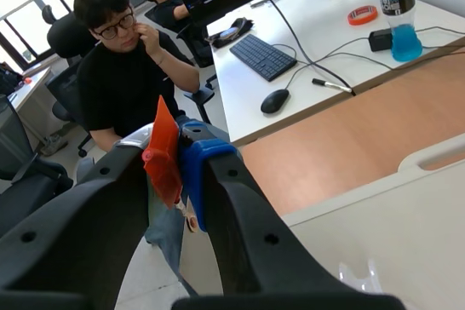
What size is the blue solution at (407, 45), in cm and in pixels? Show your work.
True size ~ 9.0 cm
Edges: (407, 24), (407, 60)
Apparent size = 60 - 24 = 36 px
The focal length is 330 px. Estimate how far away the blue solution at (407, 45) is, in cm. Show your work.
Distance = focal length * true size / apparent size = 330 * 9.0 / 36 = 82.5 cm
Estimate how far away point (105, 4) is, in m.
1.02
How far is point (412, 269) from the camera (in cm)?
30.7
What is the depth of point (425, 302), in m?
0.28
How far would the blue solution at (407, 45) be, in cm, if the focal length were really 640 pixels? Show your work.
Distance = focal length * true size / apparent size = 640 * 9.0 / 36 = 160.0 cm
